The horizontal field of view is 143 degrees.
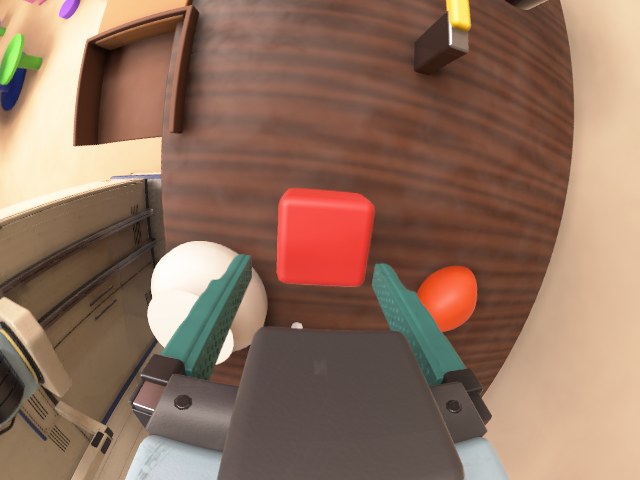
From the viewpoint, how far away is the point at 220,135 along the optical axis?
0.235 metres

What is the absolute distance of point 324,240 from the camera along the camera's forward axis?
7.20 inches

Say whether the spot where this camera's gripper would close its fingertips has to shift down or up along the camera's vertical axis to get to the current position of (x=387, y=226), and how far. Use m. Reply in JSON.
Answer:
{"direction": "up", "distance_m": 0.035}

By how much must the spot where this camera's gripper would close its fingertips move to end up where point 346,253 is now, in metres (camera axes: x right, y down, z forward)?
(0.024, -0.011, 0.019)

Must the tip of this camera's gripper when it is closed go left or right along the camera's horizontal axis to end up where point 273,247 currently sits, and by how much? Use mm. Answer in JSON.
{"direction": "left", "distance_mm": 46}

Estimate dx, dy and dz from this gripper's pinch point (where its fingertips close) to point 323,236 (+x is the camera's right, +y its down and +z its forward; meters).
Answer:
(0.007, -0.023, 0.014)

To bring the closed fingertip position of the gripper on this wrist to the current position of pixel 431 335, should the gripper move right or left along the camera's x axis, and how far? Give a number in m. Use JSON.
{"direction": "right", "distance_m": 0.051}

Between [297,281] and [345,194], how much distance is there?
0.254 feet

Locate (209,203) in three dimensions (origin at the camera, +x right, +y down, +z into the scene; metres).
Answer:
(-0.119, -0.039, 0.257)

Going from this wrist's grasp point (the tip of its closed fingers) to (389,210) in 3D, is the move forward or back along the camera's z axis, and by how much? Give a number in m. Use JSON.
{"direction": "forward", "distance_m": 0.100}

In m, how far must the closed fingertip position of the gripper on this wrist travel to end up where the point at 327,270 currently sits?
0.025

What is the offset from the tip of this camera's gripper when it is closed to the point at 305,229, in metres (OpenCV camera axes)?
(-0.006, -0.028, 0.012)

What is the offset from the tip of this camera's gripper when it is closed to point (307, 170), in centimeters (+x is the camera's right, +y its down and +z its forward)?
(-0.8, -9.0, 8.4)

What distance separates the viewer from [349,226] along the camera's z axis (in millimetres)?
180

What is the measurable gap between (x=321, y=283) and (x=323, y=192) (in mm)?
71

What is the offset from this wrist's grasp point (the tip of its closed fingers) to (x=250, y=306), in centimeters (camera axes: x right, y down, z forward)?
(-7.0, 5.1, 9.4)

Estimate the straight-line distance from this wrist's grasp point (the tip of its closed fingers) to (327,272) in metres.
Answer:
0.026

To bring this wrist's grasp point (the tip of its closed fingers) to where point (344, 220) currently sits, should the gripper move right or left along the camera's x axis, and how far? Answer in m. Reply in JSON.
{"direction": "right", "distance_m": 0.022}

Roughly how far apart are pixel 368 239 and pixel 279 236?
0.065m

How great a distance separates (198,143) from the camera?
0.236 meters
